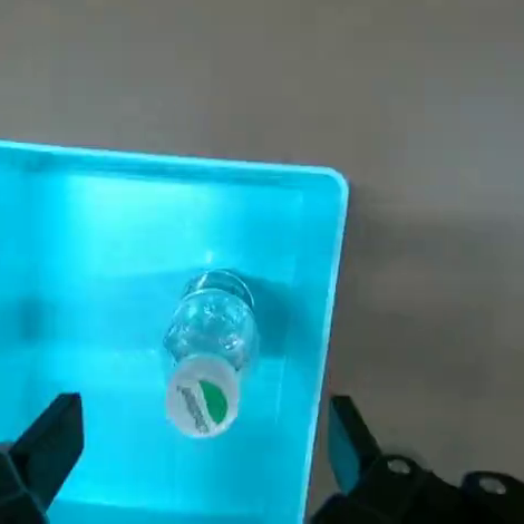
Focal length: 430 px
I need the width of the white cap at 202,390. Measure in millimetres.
Approximately 30 millimetres.
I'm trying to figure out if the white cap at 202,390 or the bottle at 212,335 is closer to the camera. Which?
The white cap.
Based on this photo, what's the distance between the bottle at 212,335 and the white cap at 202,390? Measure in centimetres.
Approximately 5.3 centimetres.
